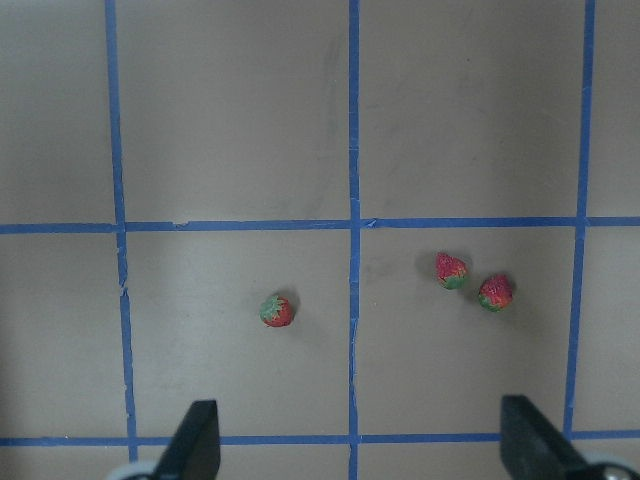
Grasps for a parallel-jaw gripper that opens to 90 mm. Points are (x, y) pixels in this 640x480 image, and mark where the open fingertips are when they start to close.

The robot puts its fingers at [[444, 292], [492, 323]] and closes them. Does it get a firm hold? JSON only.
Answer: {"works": false, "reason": "finger_hits_object"}

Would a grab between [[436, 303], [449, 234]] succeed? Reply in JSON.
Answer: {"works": true}

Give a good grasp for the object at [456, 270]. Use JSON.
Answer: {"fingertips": [[424, 269], [470, 270]]}

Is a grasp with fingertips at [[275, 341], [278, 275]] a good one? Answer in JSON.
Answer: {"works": true}

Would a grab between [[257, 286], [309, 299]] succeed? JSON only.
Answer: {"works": false, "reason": "slips"}

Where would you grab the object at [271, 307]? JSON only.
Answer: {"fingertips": [[253, 300], [303, 316]]}

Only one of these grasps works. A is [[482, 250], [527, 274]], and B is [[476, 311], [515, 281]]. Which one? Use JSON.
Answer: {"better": "B", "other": "misses"}

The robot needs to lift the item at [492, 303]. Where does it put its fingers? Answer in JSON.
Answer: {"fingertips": [[475, 314], [507, 266]]}

